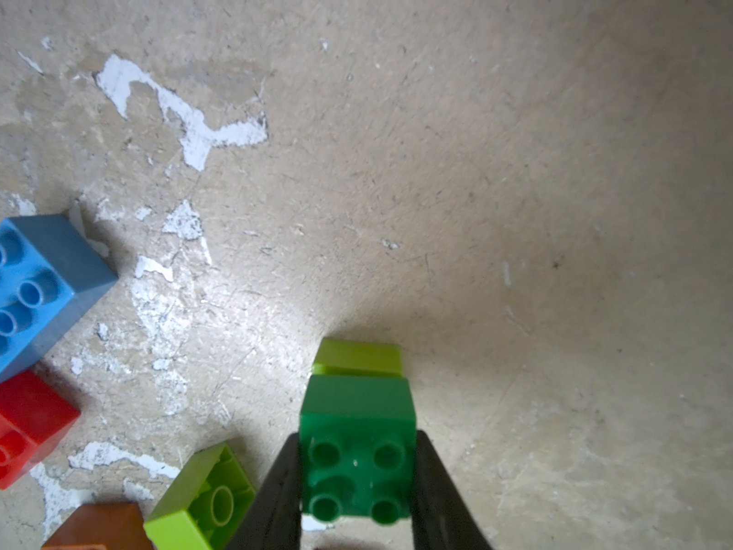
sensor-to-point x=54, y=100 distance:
11 cm
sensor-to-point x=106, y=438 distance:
14 cm
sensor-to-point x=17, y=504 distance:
15 cm
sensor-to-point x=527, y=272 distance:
12 cm
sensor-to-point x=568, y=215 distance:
11 cm
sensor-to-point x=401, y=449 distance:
8 cm
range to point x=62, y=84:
10 cm
